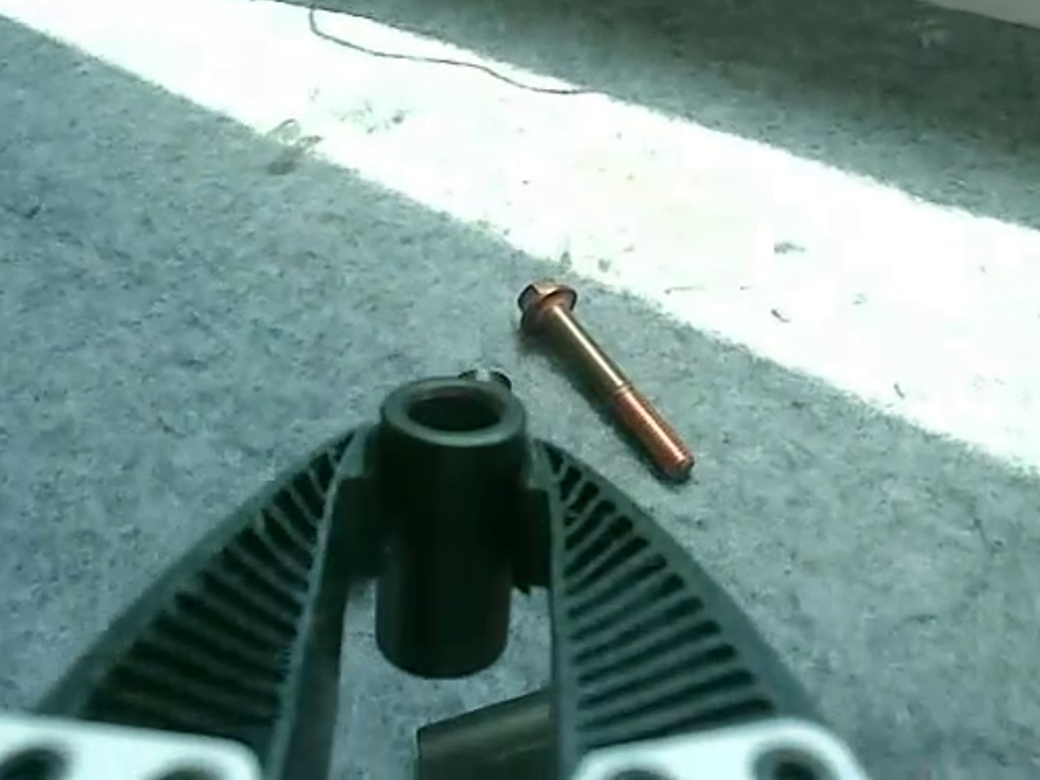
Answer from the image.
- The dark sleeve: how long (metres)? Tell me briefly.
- Around 0.039 metres long.
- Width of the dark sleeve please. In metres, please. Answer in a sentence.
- I'd say 0.019 metres.
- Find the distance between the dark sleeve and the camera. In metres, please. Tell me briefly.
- 0.114 metres.
